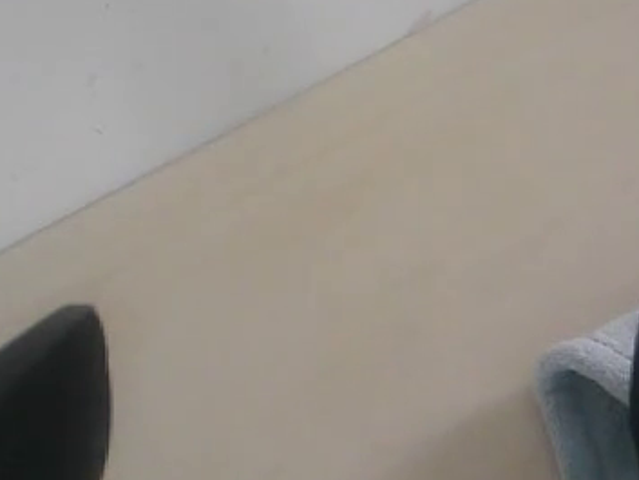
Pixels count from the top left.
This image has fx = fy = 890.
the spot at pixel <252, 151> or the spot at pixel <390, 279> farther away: The spot at pixel <252, 151>.
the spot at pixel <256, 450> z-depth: 44.2 centimeters.
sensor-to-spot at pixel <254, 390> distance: 46.3 centimeters.
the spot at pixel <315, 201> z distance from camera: 53.0 centimeters.
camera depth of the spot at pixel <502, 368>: 43.6 centimeters.
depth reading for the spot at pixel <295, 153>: 55.9 centimeters.
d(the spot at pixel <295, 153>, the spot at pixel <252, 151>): 3.0 centimeters.
